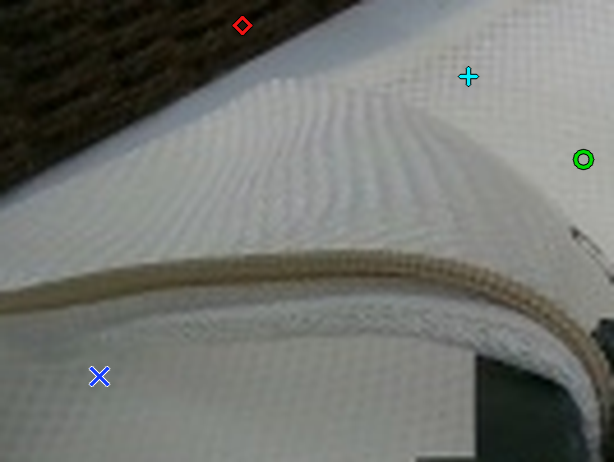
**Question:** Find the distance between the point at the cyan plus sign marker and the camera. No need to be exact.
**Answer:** 32cm

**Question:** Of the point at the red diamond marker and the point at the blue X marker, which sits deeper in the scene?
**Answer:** The point at the red diamond marker

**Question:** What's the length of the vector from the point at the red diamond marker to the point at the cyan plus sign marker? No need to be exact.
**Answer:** 7cm

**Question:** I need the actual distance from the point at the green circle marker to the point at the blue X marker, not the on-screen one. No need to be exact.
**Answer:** 14cm

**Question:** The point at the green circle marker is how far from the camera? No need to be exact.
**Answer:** 28cm

